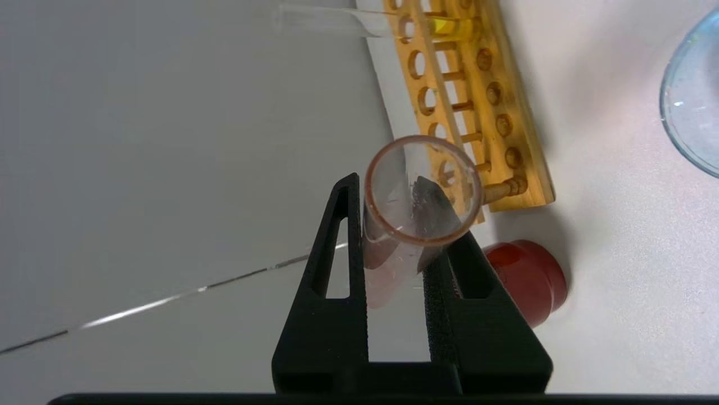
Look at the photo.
Along the camera's viewing axis, the spot at (651, 101) is 0.223 m out.
The z-distance from the camera to the spot at (262, 162) is 0.444 m.
In this photo, of the spot at (139, 222) and the spot at (597, 89), the more distant one is the spot at (139, 222).
